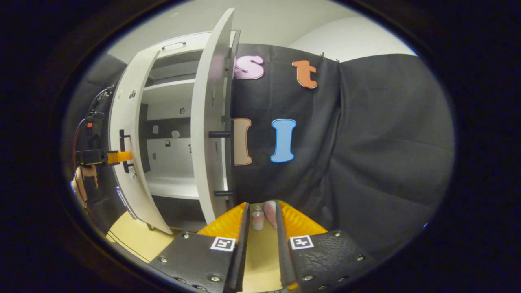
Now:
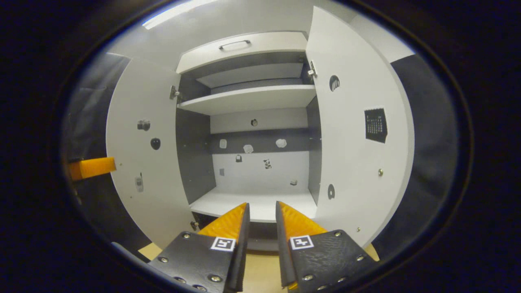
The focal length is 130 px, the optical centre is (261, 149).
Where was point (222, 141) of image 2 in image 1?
[155, 127]
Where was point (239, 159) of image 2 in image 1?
[168, 144]
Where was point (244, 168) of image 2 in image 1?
[172, 152]
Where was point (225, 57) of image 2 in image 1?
[165, 55]
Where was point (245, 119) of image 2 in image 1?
[175, 108]
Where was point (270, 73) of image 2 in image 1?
hidden
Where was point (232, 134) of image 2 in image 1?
[163, 121]
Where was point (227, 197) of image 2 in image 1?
[157, 178]
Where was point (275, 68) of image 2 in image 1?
hidden
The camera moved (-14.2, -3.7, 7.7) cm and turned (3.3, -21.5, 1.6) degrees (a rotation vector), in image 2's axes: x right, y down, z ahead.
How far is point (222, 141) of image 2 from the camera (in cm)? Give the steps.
In image 1: (155, 127)
Lens distortion: too large to triangulate
Depth: about 60.0 cm
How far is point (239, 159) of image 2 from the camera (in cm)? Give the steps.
In image 1: (168, 144)
Lens distortion: too large to triangulate
Depth: about 59.9 cm
